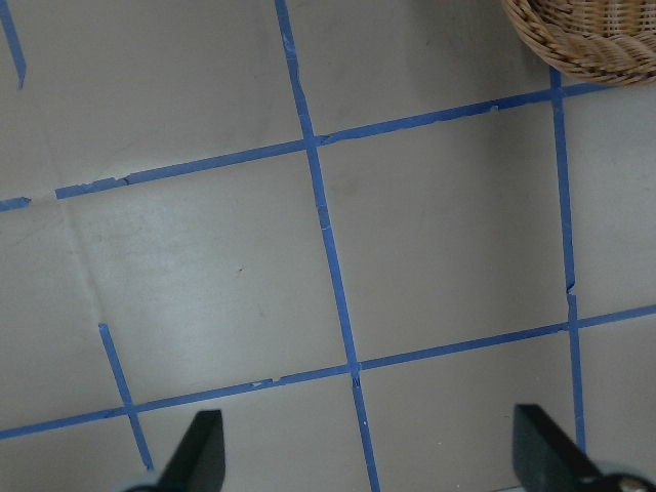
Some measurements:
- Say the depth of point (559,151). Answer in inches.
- The depth is 18.0 inches.
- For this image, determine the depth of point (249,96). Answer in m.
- Looks like 0.438 metres.
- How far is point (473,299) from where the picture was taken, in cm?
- Around 49.2 centimetres.
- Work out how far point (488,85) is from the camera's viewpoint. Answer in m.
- Somewhere near 0.441 metres.
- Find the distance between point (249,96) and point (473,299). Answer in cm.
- Approximately 29.8 centimetres.
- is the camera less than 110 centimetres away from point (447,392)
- Yes
